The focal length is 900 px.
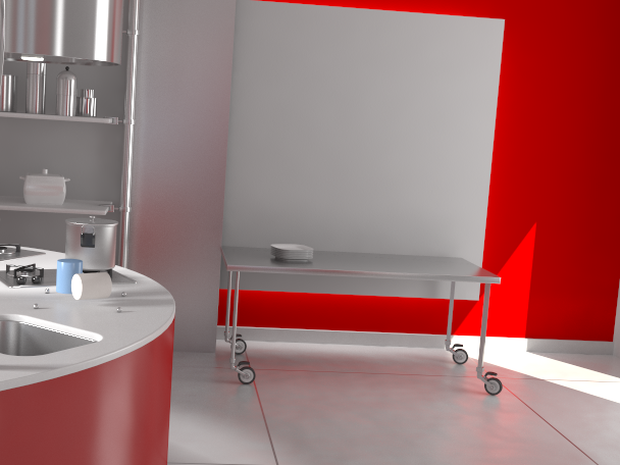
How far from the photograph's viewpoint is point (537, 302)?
635 cm

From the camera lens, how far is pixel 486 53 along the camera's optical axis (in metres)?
5.77

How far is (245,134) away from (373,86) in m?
0.86

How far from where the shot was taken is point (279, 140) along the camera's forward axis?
5.65 metres

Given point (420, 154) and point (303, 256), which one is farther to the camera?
point (420, 154)

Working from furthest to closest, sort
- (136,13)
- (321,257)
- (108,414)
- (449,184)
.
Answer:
(449,184) > (321,257) > (136,13) > (108,414)

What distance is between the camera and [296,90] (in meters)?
5.62

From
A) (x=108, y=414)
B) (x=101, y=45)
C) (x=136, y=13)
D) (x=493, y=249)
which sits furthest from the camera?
(x=493, y=249)

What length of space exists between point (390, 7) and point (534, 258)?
197 centimetres

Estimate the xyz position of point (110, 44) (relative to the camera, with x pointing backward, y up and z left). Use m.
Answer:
(-3.17, 0.67, 0.71)

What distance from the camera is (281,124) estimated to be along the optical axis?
5.64 m

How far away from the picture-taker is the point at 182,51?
5.42m

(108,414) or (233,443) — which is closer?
(108,414)

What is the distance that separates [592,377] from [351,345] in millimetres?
1550

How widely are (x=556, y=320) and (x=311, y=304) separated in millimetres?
1723

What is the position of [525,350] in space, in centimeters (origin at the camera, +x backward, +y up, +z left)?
(-636, -82, -149)

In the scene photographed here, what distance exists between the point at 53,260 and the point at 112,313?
0.95m

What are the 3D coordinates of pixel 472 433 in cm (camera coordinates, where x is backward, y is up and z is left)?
(-455, -100, -81)

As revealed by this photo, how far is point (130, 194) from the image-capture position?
206 inches

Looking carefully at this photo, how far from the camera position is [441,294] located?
5930 mm

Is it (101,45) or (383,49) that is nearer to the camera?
(101,45)

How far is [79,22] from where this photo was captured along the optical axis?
3033 millimetres

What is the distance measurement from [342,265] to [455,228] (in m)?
1.05
